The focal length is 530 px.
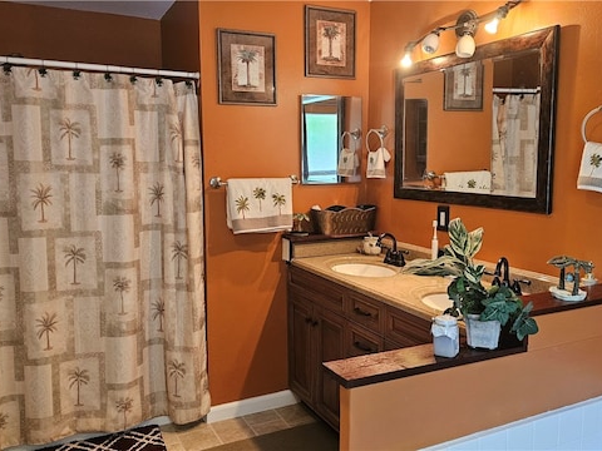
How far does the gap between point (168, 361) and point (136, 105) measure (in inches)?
53.5

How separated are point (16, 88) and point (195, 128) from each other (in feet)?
2.74

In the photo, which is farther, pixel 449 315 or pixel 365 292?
pixel 365 292

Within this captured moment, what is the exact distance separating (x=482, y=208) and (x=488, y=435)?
3.78ft

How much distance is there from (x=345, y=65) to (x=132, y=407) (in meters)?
2.26

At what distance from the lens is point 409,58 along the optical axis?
9.02 ft

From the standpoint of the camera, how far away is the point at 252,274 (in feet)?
9.83

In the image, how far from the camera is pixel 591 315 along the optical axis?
171cm

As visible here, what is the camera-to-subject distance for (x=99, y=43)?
3.29 meters

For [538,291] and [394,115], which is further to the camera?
[394,115]

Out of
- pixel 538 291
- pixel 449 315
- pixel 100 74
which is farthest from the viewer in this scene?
pixel 100 74

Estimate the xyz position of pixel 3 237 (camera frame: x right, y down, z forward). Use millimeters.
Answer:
(-1407, 56, 2495)

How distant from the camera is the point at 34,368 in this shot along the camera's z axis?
2597 millimetres

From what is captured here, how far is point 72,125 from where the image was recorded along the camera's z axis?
8.39 ft

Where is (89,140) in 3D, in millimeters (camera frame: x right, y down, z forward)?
(-1040, -417, 2595)

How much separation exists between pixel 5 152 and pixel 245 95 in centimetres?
120

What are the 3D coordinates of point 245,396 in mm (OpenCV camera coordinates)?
(-325, 997, 3065)

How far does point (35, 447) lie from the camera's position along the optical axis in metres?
2.68

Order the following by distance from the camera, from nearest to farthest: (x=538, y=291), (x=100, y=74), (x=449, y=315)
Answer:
(x=449, y=315) → (x=538, y=291) → (x=100, y=74)

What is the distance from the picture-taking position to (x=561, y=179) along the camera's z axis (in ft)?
6.77

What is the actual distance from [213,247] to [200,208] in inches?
9.3

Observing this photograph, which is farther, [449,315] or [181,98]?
[181,98]

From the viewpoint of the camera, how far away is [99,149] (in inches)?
103
